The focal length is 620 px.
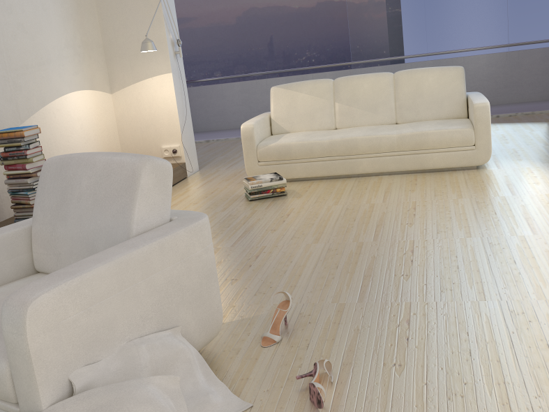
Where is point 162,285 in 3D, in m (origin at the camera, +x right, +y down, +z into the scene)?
(-0.40, 0.28, 2.19)

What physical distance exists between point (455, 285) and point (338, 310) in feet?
1.92

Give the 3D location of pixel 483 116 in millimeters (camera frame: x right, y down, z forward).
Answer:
(1723, -741, 5116)

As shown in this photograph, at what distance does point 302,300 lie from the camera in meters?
2.97

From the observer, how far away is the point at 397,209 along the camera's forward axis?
4321 millimetres

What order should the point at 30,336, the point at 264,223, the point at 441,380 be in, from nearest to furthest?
the point at 30,336 < the point at 441,380 < the point at 264,223

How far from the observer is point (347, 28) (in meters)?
14.3

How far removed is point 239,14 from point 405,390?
39.4 ft

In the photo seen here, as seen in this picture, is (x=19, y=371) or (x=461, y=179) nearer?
(x=19, y=371)

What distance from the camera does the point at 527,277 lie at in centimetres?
292

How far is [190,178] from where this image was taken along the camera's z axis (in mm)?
6419

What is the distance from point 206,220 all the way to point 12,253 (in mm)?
846

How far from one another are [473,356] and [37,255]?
1779 millimetres

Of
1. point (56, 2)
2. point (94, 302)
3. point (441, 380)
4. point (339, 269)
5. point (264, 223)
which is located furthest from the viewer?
point (56, 2)

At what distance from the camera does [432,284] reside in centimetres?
297

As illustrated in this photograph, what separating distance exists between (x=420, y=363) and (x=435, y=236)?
150 centimetres

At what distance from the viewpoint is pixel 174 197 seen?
5.61 m

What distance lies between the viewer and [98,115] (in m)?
6.16

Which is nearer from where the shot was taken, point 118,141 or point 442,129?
point 442,129

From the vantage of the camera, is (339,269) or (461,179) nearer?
(339,269)

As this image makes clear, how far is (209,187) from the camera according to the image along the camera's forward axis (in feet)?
19.2

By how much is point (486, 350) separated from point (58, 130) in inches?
171

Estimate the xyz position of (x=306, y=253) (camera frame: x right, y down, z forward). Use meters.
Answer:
(0.19, 0.28, 3.64)
